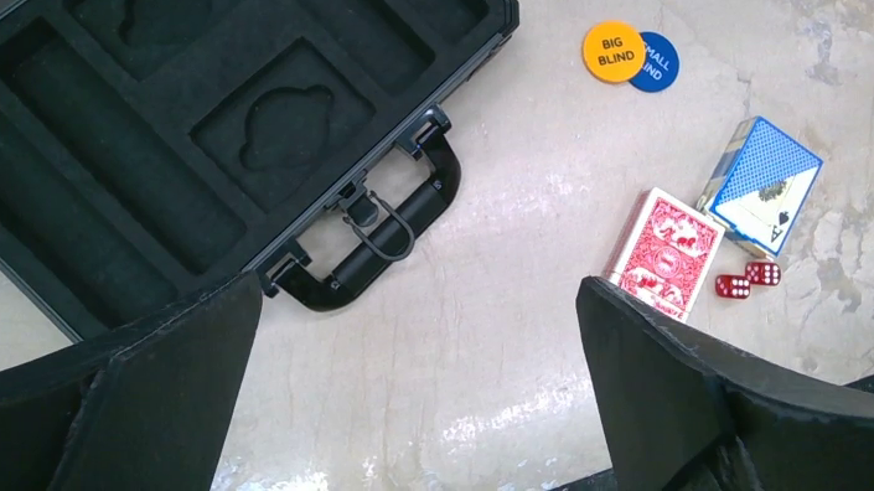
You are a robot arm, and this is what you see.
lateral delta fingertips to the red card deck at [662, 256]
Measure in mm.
166 right

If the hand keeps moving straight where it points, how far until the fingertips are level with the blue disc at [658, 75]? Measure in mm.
272

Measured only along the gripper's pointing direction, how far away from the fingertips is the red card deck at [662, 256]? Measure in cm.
14.6

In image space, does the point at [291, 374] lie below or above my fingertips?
below

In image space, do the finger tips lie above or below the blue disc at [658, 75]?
below

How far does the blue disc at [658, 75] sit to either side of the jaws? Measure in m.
0.177 right

